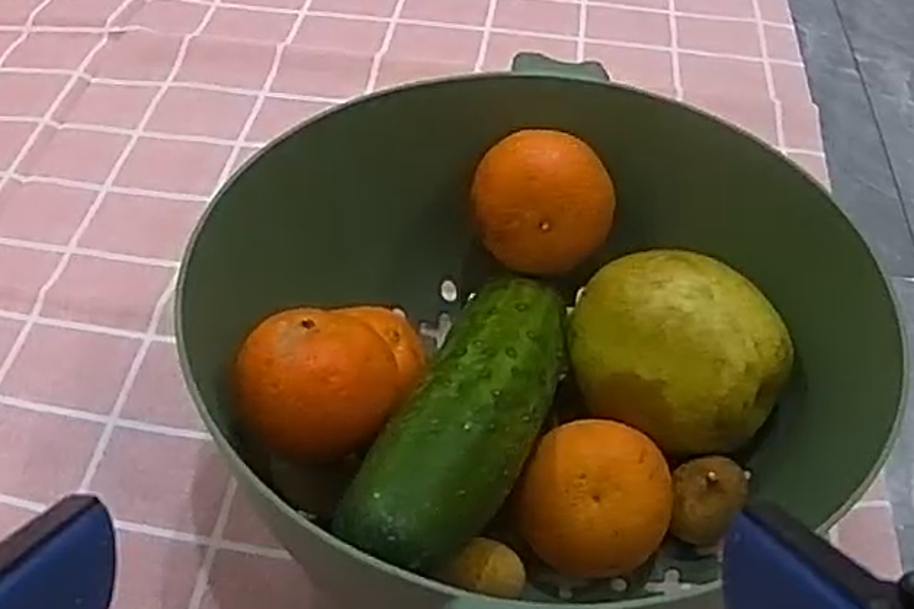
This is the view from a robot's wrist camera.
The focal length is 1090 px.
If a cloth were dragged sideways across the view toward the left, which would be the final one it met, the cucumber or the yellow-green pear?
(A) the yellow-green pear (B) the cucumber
B
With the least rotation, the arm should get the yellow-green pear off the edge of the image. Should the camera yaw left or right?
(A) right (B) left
B
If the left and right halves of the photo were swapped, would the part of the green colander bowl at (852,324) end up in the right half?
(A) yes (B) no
B
